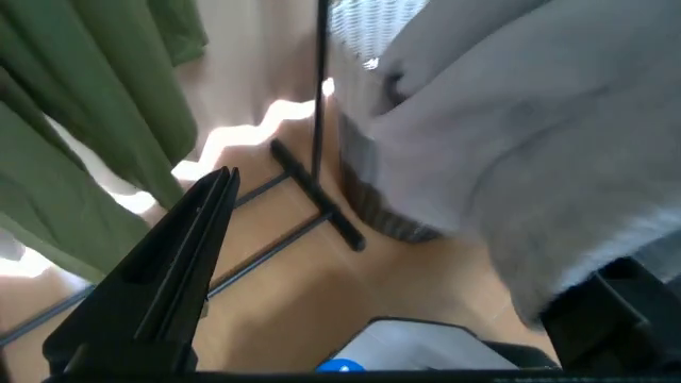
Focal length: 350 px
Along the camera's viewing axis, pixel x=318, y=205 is 912 mm out.
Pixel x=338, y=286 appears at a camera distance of 815 mm.
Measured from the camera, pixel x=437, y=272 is 845 mm away.
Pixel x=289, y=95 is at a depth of 987 mm.
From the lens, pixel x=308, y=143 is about 1010 mm away.
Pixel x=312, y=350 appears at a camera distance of 732 mm.
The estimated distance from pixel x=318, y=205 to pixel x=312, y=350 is 352 mm.
